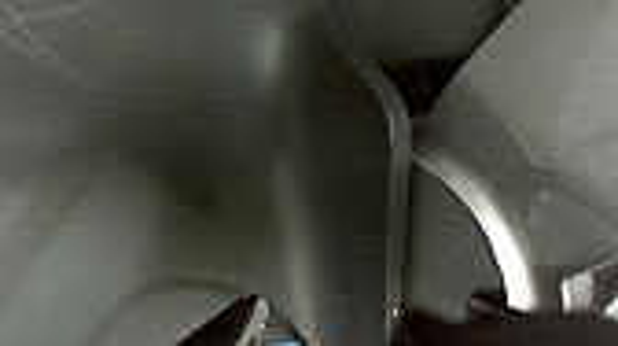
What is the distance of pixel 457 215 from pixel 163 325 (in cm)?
12.9

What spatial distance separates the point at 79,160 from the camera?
112 mm

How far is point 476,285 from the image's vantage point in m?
0.125

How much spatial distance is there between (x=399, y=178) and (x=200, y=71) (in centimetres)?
8.6

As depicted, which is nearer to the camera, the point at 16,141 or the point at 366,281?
the point at 16,141

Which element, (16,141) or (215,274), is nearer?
(16,141)

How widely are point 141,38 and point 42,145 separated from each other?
0.048m

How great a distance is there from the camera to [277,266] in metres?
0.160

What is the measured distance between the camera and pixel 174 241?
0.442 ft

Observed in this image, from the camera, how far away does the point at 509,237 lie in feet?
0.373

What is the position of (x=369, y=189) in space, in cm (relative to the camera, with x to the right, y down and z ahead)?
(2.7, 0.3, 13.6)

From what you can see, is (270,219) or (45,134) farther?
(270,219)

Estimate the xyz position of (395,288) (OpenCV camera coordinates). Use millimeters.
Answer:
(43, 50, 154)

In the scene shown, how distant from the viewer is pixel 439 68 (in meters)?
0.228

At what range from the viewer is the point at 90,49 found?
0.348ft

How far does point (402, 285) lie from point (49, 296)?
143 mm

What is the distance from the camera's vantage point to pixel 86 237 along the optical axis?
11.8 centimetres

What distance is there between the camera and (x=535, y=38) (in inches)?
3.98

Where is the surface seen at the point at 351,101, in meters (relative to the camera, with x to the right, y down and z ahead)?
(0.018, -0.031, 0.127)

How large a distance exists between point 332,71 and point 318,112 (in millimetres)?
17

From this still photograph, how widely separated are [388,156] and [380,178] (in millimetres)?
10
